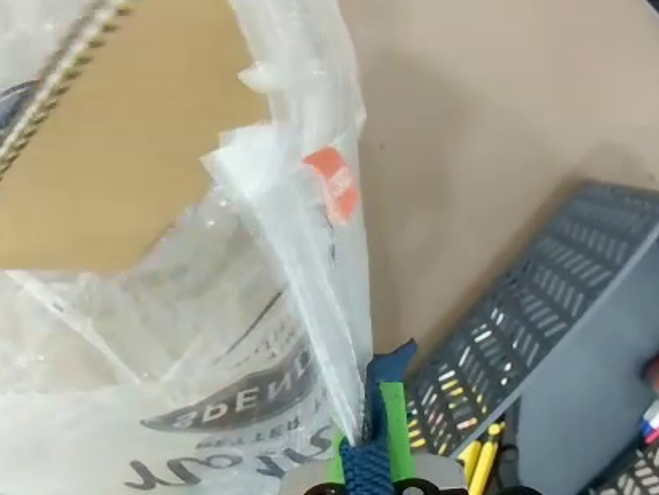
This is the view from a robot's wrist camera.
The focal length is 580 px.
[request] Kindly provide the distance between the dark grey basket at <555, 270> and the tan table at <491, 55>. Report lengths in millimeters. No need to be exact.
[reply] 143
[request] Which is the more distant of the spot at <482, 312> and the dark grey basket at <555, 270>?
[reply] spot at <482, 312>
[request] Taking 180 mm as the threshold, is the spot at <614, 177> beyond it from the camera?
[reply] Yes
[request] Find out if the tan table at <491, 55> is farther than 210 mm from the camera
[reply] Yes
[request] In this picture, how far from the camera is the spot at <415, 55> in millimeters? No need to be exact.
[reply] 354
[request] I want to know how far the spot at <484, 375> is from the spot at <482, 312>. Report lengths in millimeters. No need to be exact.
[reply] 66
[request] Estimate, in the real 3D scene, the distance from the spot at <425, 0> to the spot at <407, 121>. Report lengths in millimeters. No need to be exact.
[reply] 79
